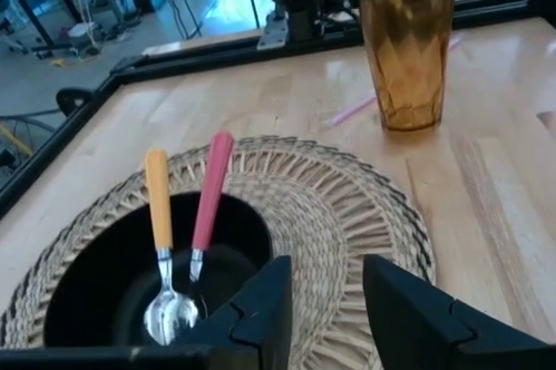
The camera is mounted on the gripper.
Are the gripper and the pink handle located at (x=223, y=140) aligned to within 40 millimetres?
no

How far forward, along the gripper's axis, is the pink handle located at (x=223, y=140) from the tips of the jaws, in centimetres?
19.3 centimetres

